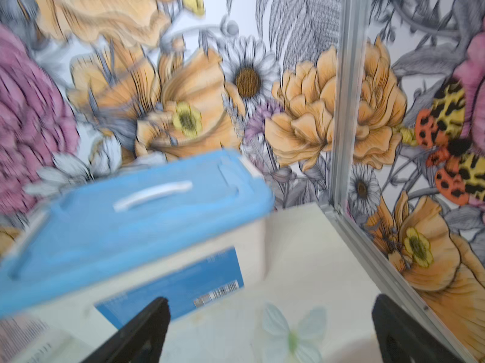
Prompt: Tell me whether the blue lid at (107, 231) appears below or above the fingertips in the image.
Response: above

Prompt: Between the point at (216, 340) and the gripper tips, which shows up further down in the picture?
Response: the point at (216, 340)

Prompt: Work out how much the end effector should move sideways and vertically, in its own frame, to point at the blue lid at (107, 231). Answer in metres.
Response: left 0.199 m / down 0.066 m

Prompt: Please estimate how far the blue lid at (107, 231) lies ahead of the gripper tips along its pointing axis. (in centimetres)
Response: 13.8 cm

